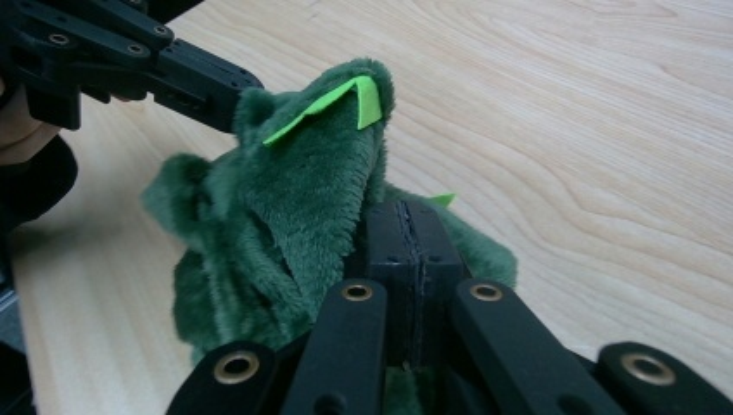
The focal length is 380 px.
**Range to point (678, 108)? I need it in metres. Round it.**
0.19 m

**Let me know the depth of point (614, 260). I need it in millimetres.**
155 mm

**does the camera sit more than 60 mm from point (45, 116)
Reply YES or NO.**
YES

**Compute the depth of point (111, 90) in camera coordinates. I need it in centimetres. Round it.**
14 cm

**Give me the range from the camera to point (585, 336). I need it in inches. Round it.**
6 in

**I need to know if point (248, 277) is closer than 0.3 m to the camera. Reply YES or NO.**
YES

